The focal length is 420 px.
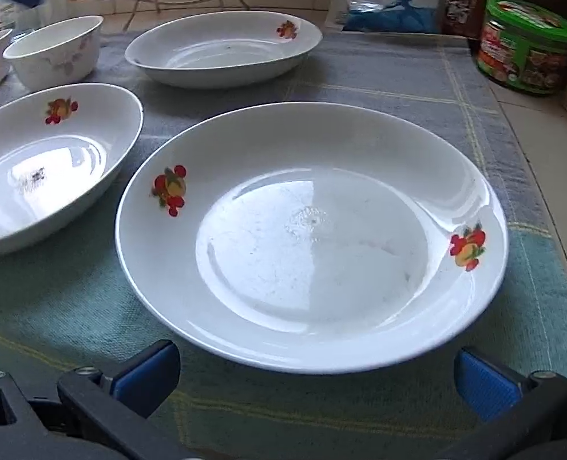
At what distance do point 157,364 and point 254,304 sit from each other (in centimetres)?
7.2

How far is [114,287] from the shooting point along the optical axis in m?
0.193

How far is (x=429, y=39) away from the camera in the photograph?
434 mm

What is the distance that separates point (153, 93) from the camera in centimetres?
34.8

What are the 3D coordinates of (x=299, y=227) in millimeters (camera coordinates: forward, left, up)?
(216, -8, 1)

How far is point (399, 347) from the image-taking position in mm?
146

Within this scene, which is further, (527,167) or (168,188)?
(527,167)

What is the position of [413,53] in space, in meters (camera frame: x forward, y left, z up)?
(0.423, -0.139, 0.197)

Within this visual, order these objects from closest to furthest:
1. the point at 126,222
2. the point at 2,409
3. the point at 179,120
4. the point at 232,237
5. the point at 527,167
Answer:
the point at 2,409 < the point at 126,222 < the point at 232,237 < the point at 527,167 < the point at 179,120

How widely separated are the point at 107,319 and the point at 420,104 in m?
0.286

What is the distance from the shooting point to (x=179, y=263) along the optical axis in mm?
193

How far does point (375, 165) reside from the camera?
0.797 feet

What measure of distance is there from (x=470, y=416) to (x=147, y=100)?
1.082 ft

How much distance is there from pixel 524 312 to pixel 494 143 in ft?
0.513

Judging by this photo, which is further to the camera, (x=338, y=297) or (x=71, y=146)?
(x=71, y=146)

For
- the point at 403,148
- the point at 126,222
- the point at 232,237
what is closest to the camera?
the point at 126,222

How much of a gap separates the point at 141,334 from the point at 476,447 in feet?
0.494

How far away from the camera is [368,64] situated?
39.3 cm

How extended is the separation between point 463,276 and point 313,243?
2.91 inches

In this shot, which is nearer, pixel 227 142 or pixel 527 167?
pixel 227 142

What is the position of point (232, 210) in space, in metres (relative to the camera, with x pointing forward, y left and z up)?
(0.226, 0.027, 0.010)

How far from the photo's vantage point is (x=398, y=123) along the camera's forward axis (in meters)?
0.242

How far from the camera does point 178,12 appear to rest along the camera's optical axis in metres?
0.562
